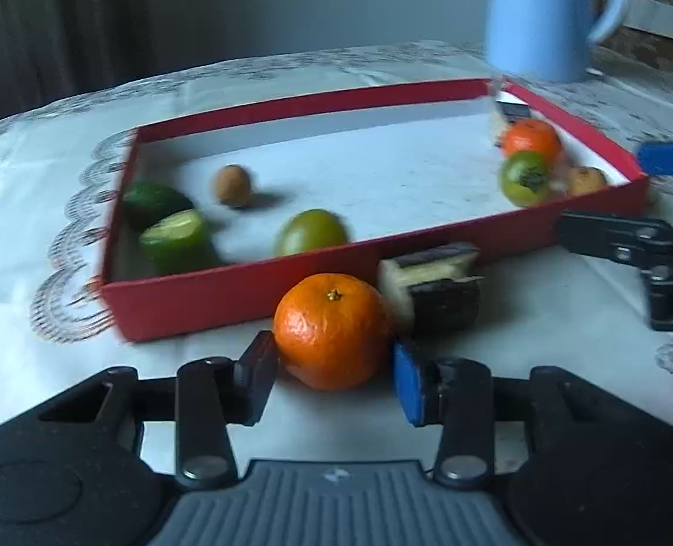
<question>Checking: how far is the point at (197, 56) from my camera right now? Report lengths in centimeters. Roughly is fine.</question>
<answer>112</answer>
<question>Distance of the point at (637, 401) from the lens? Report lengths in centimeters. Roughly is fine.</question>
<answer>14</answer>
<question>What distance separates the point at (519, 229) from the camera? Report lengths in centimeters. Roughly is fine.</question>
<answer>20</answer>
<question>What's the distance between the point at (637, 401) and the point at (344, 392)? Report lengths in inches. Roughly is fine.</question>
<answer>5</answer>
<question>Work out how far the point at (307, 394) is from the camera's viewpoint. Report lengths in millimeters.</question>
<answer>158</answer>
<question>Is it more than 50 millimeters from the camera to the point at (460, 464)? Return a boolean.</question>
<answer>True</answer>
